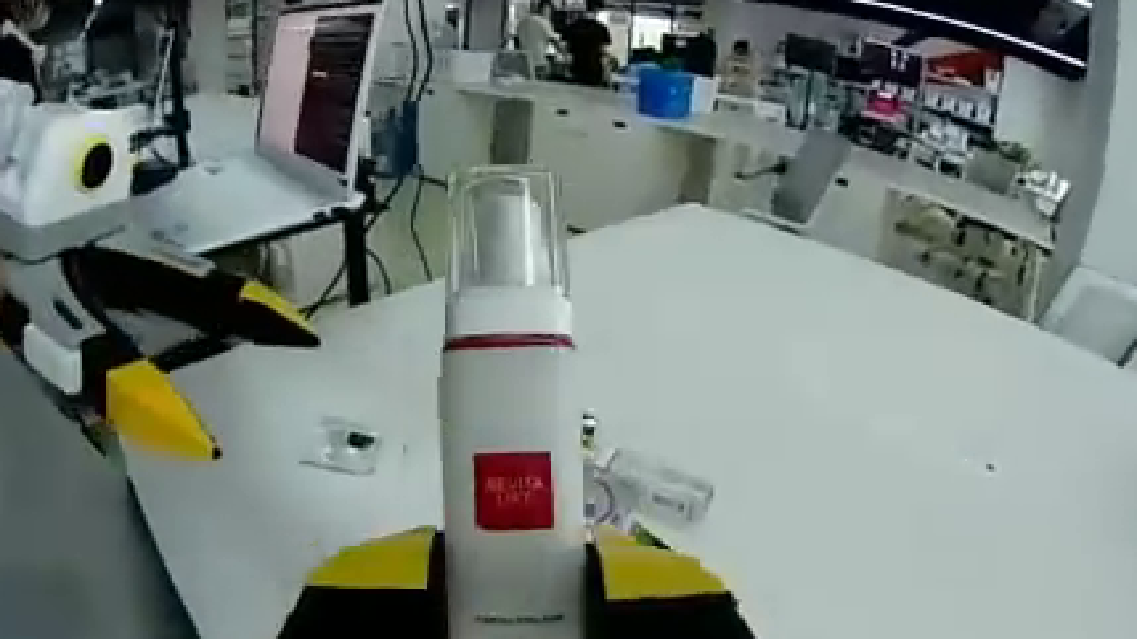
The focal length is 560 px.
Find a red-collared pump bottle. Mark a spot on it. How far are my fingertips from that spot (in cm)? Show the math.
Where the fingertips would meet: at (570, 518), depth ≈ 12.8 cm
Red-collared pump bottle: at (510, 385), depth ≈ 10.7 cm
Ahead = object depth − fingertip depth = 10.7 − 12.8 = -2.1 cm
Right of the fingertips ≈ -1.4 cm
Down from the fingertips ≈ -3.7 cm
Straight-line distance = √(ahead² + right² + down²) = √((-2.1)² + (-1.4)² + (-3.7)²) = 4.5 cm
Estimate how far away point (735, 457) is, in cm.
45.0
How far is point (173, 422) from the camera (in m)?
0.157
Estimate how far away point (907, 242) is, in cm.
353.7
